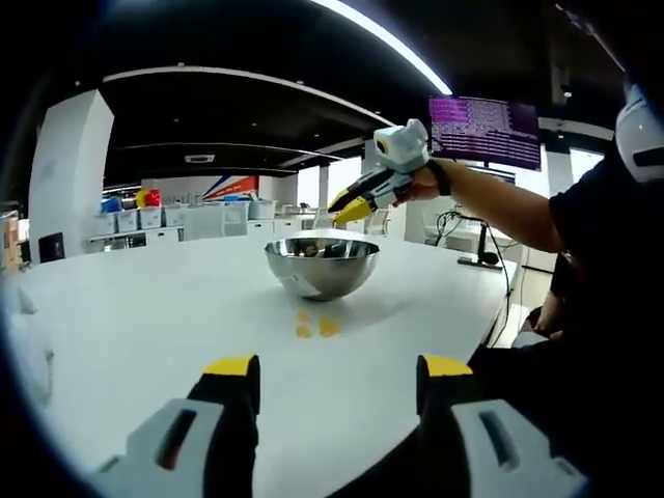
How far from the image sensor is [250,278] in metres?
0.471

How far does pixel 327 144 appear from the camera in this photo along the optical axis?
5.248 metres

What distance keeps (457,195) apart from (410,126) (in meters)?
0.152

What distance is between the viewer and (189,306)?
0.992 ft

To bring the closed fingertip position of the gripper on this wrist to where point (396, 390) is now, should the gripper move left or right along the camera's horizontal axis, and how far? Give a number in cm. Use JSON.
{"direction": "right", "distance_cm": 5.5}

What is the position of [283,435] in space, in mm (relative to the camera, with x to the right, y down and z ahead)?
(-42, 136, 118)

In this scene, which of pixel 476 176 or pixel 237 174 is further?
pixel 237 174

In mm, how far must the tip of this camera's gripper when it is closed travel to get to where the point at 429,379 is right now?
62

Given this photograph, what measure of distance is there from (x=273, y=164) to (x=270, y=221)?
14.009 feet

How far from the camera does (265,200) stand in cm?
263.7

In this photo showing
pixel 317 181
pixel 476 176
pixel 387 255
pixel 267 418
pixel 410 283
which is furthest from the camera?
pixel 317 181

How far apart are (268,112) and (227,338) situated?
165.15 inches

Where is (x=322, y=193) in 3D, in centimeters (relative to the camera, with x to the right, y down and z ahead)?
(-49.2, -164.1, 587.6)

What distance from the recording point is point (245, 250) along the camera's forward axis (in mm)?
774

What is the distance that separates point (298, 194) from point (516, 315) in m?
5.947

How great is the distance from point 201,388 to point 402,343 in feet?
0.768

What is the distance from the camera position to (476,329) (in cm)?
26.6

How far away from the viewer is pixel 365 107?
316.0 cm

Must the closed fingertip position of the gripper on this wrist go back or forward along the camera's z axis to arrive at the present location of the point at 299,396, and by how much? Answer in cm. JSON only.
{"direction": "forward", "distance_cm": 3.8}

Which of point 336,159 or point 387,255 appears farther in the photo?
point 336,159

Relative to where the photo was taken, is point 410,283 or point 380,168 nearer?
point 380,168

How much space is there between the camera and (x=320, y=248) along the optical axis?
44.4cm

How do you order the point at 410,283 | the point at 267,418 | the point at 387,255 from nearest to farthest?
the point at 267,418
the point at 410,283
the point at 387,255

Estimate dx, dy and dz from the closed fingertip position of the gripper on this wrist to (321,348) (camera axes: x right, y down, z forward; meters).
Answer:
(-0.020, 0.061, 0.116)

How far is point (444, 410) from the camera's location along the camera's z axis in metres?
0.055

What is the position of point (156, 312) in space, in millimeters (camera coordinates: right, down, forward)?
(-303, 98, 256)

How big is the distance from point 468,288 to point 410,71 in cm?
311.1
